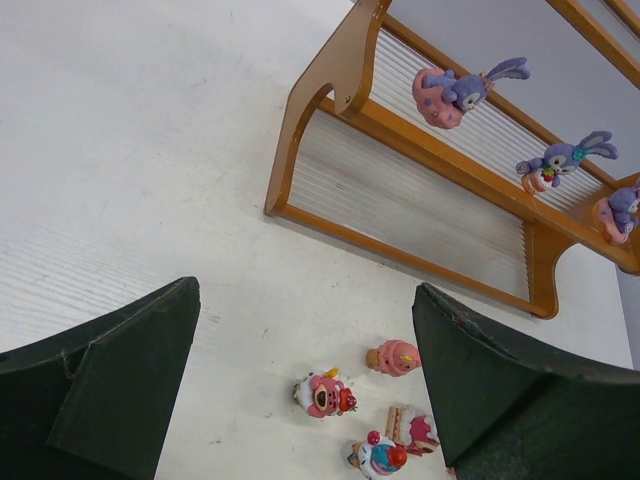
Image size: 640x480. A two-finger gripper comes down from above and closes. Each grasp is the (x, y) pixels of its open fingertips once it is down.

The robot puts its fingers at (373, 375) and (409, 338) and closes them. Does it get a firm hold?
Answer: Yes

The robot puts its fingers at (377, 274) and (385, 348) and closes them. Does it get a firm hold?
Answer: No

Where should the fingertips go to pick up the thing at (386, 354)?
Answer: [[389, 320], [395, 398]]

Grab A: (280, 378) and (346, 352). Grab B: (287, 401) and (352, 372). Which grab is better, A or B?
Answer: B

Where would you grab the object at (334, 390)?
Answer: [[291, 375], [353, 418]]

